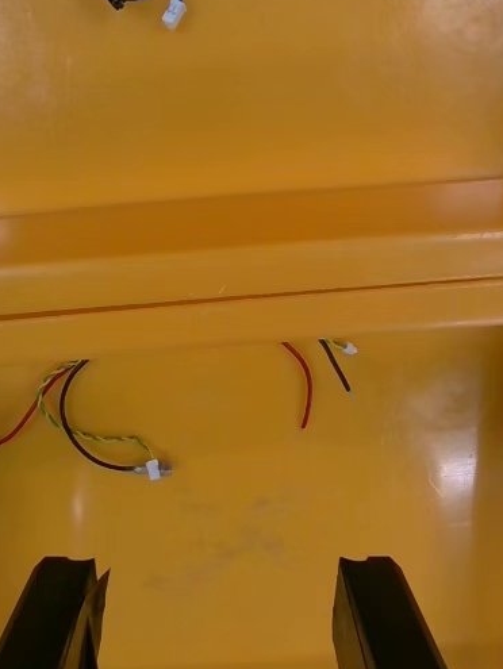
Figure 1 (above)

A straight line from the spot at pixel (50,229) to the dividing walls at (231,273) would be 7.7 cm long.
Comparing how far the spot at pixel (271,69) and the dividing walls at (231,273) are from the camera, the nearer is the dividing walls at (231,273).
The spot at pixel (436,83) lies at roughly 19.9 cm from the camera.
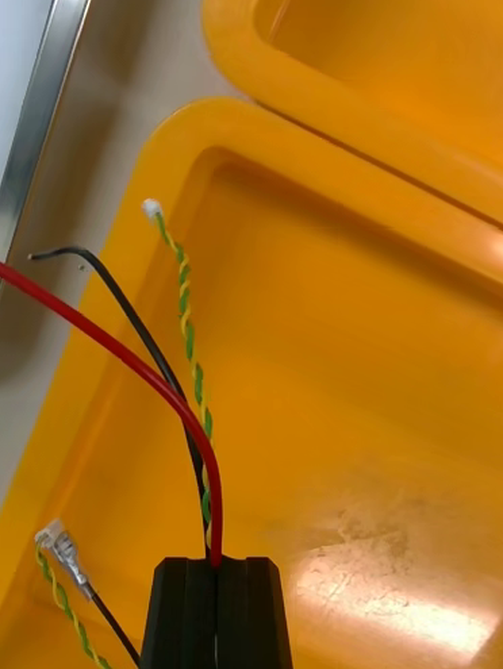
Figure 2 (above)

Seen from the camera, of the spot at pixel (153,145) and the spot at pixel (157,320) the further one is the spot at pixel (157,320).
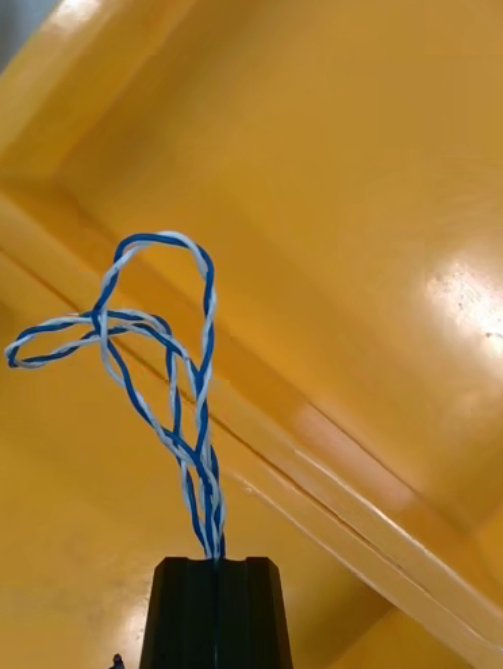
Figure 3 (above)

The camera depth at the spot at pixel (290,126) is 25.0 cm.
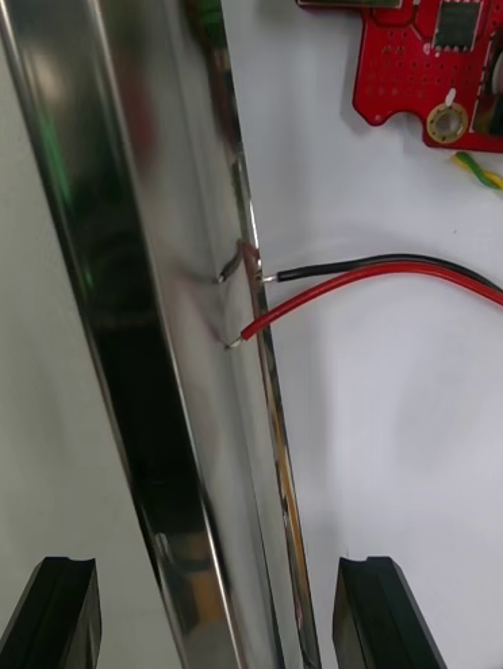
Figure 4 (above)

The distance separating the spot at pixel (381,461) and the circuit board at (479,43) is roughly 8.1 cm.
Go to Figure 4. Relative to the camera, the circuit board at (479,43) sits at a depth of 7.7 cm.
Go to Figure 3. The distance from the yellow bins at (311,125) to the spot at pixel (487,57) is 8.8 cm.
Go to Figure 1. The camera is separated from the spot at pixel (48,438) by 24.7 cm.
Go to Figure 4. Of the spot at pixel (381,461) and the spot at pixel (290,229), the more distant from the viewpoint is the spot at pixel (381,461).
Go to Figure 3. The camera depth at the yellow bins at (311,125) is 25.1 cm.
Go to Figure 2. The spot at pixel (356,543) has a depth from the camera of 29.1 cm.
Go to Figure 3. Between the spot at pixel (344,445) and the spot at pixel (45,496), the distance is 16.3 cm.
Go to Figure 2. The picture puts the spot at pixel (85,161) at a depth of 23.0 cm.
